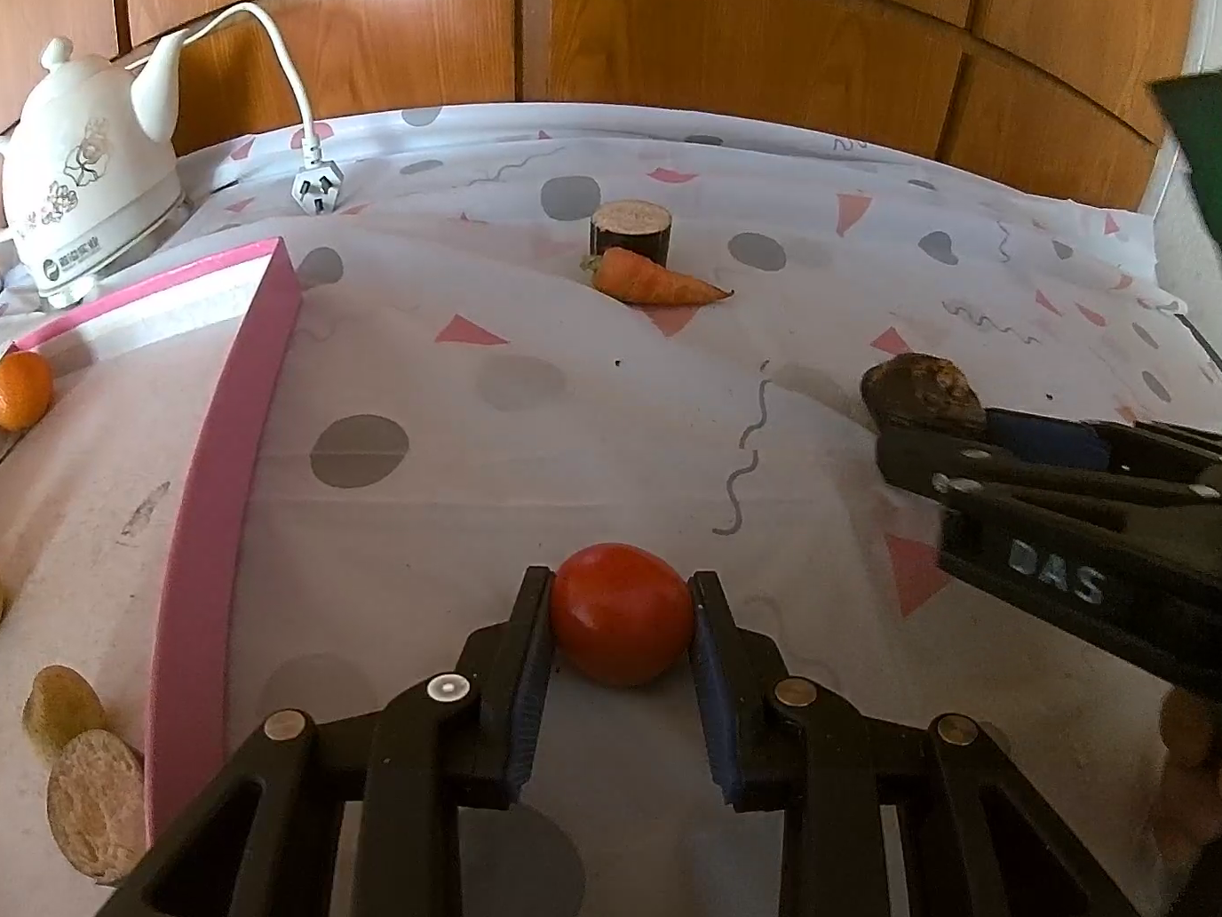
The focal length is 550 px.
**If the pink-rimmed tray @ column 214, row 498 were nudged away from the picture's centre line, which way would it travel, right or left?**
Left.

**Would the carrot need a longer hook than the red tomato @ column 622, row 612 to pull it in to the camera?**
Yes.

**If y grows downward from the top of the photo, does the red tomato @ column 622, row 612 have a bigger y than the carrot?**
Yes.

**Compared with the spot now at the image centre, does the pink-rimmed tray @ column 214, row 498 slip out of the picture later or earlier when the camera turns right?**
Earlier.

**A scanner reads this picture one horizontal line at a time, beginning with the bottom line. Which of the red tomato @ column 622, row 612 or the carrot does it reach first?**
The red tomato.

